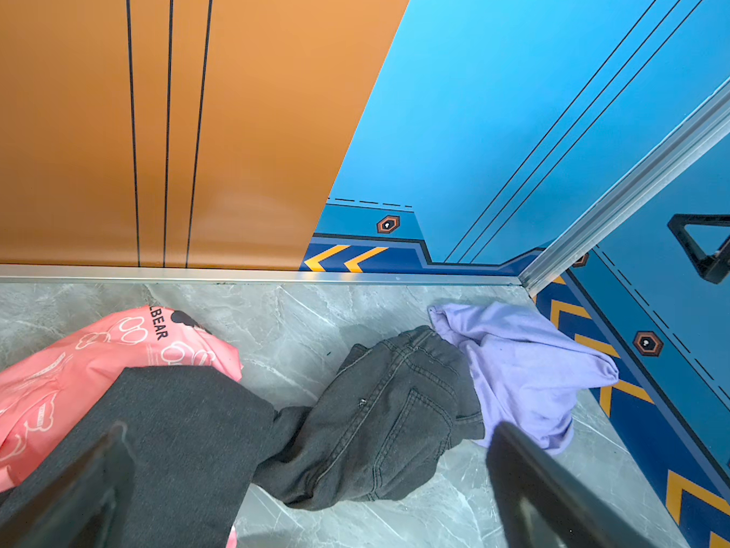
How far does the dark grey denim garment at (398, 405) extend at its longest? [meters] 0.300 meters
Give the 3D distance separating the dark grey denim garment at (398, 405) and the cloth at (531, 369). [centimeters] 33.2 centimeters
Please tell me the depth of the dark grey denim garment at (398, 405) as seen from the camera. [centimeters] 45.3 centimeters
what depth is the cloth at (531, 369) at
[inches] 25.1 inches
